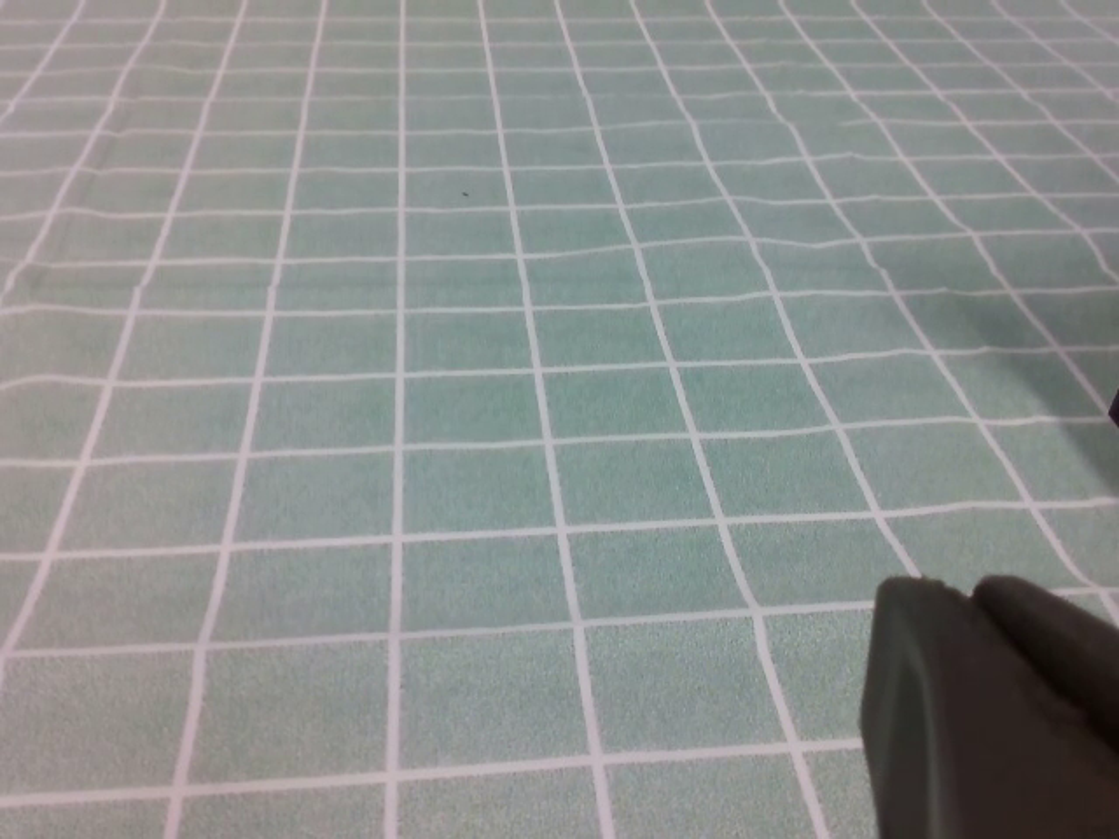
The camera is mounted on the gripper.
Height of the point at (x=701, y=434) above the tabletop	0 mm
